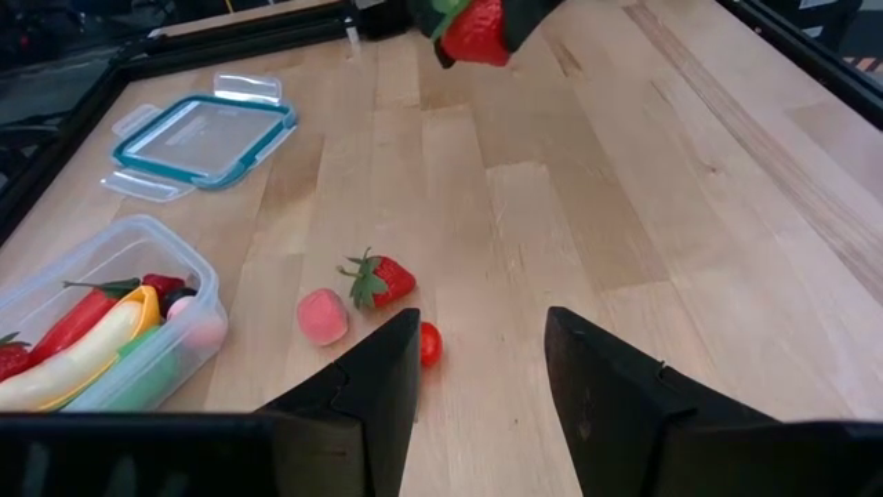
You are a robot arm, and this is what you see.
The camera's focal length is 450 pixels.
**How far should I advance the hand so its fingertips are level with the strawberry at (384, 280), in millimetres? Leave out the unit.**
148

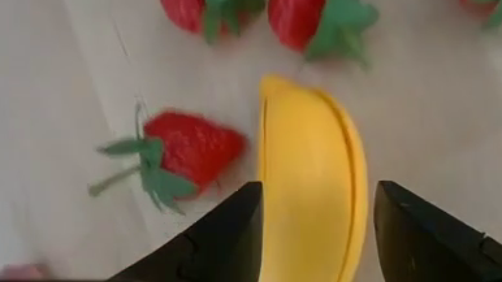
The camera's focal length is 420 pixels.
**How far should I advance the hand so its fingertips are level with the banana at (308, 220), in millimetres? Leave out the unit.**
10

